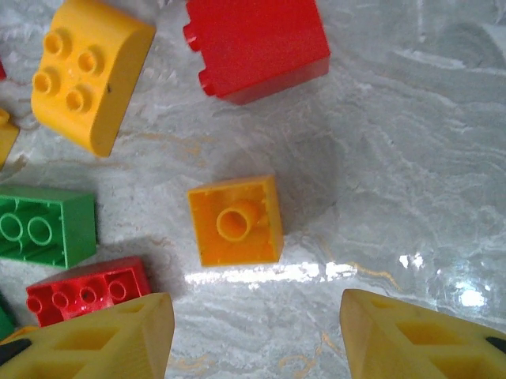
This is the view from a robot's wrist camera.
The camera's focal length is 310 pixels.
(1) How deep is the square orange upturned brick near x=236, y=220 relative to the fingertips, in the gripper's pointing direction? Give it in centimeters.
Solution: It's 3.6 centimeters.
